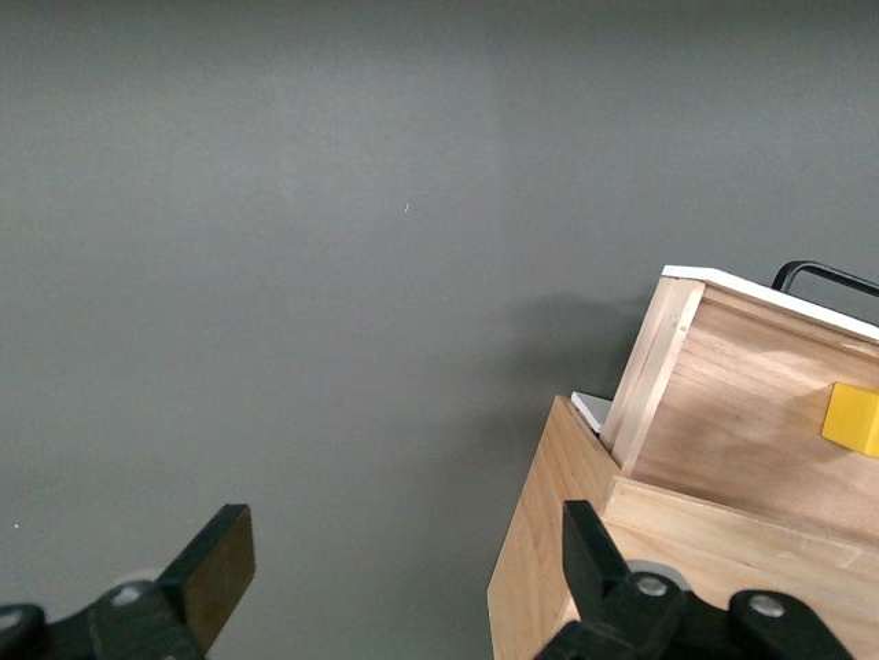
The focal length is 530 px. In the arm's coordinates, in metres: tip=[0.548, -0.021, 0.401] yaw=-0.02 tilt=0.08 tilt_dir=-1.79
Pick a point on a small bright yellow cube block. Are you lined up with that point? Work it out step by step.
Small bright yellow cube block: pixel (853, 413)
Spot straight below the gripper: (440, 330)
Gap right in the image ≈ 0.346 m
Gap up in the image ≈ -0.055 m
Image right, in the arm's axes = (cos(yaw), sin(yaw)) = (cos(-0.02), sin(-0.02)) = (1.000, -0.020)
Image up, in the arm's axes = (-sin(yaw), cos(yaw)) = (0.020, 1.000)
Move = gap right * image right + gap up * image up = 0.346 * (1.000, -0.020) + (-0.055) * (0.020, 1.000) = (0.345, -0.062) m
Target = tip + move = (0.548, -0.021) + (0.345, -0.062) = (0.893, -0.083) m
Length of the move = sqrt(0.345^2 + (-0.062)^2) = 0.351 m
Lined up (within 0.02 m)? 0.351 >= 0.02, so no
